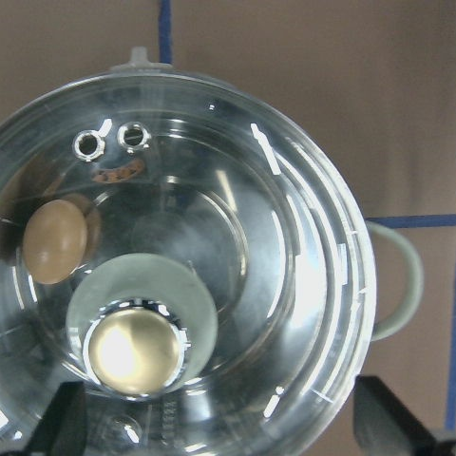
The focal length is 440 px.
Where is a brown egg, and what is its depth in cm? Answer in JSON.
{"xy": [55, 230], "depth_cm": 29.1}
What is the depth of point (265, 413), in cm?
27.2
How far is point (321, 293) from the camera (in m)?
0.267
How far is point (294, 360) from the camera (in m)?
0.278
